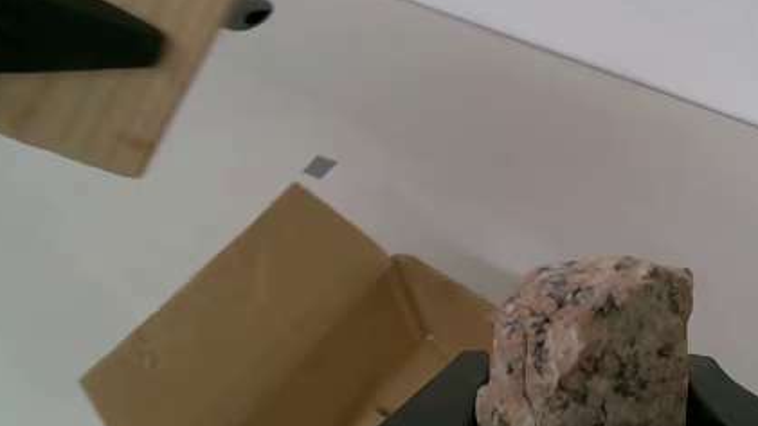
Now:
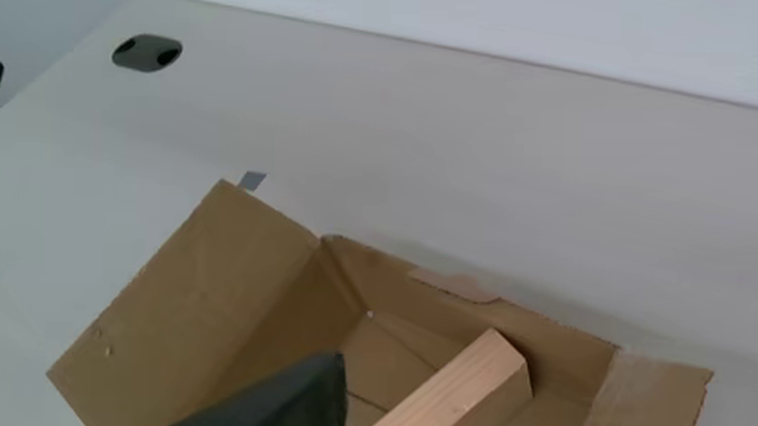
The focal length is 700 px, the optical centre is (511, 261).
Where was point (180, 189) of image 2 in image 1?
[251, 164]
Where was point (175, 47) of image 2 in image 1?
[266, 8]
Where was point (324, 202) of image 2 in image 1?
[399, 202]
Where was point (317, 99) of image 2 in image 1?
[406, 87]
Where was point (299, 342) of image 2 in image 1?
[353, 364]
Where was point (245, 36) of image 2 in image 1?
[340, 7]
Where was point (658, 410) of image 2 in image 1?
out of view
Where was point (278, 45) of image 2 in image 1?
[372, 21]
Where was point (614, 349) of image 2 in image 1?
out of view
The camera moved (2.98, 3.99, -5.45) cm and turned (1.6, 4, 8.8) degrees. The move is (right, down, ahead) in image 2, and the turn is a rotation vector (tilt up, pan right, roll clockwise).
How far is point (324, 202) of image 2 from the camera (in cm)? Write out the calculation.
Match in image 1: (399, 202)
Lens distortion: small
Without the rotation = (399, 202) rotated by (-1.6, -4, -8.8) degrees = (342, 243)
Parallax in y = 243 − 202 = 41 px
Pixels from centre = 243 − 261 = -18 px
Depth = (focal length × move down − pixels from centre × move ahead) ÷ parallax = (700 × 3.99 − (-18) × (-5.45)) ÷ 41 = (2793 − 98.1) ÷ 41 = 2694.9 ÷ 41 = 65.7 cm
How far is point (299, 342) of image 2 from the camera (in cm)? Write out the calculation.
Match in image 1: (353, 364)
Lens distortion: small
Without the rotation = (353, 364) rotated by (-1.6, -4, -8.8) degrees = (320, 413)
Parallax in y = 413 − 342 = 71 px
Pixels from centre = 413 − 261 = 152 px
Depth = (focal length × move down − pixels from centre × move ahead) ÷ parallax = (700 × 3.99 − 152 × (-5.45)) ÷ 71 = (2793 − (-828.4)) ÷ 71 = 3621.4 ÷ 71 = 51.0 cm
